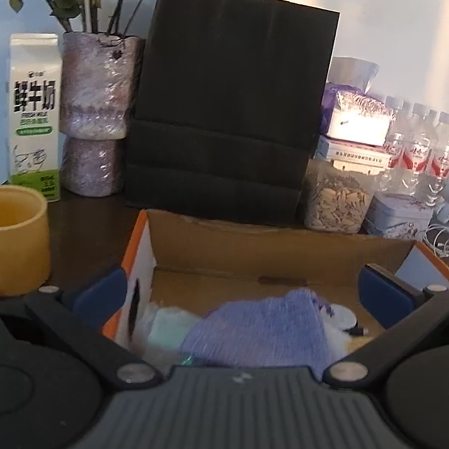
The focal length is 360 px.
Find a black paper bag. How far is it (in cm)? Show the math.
Pixel: (233, 74)
Endpoints: (139, 83), (318, 116)
Span in the image = sqrt((318 - 139)^2 + (116 - 83)^2) = 182 px
Real span ≈ 25.4 cm
Depth = focal length * real span / span in the image = 360 * 25.4 / 182 = 50.2 cm
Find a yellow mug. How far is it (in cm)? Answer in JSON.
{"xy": [4, 258], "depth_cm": 26.5}
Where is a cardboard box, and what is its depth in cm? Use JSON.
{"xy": [193, 265], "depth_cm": 38.8}
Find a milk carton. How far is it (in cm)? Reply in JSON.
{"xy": [36, 63], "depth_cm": 39.8}
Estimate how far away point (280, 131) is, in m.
0.506
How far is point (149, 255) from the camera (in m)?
0.363
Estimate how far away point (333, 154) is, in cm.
48.1
